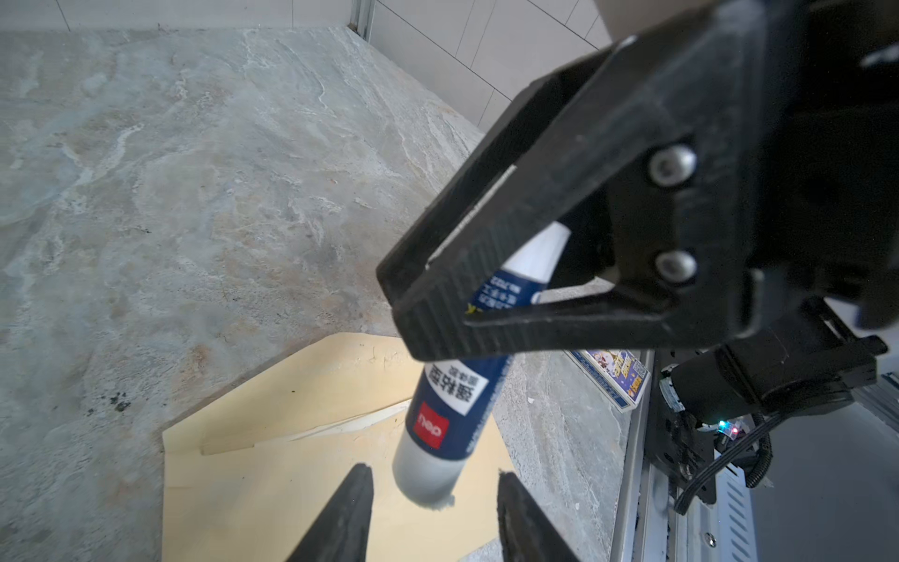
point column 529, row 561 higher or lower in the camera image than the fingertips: lower
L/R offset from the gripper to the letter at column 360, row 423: left 51 millimetres
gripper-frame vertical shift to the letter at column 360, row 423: down 91 millimetres
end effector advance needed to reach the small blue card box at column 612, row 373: 199 millimetres
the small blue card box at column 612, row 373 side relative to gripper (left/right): right
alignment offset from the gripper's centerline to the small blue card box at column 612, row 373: right 192 millimetres; down 127 millimetres
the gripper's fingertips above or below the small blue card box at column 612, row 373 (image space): below
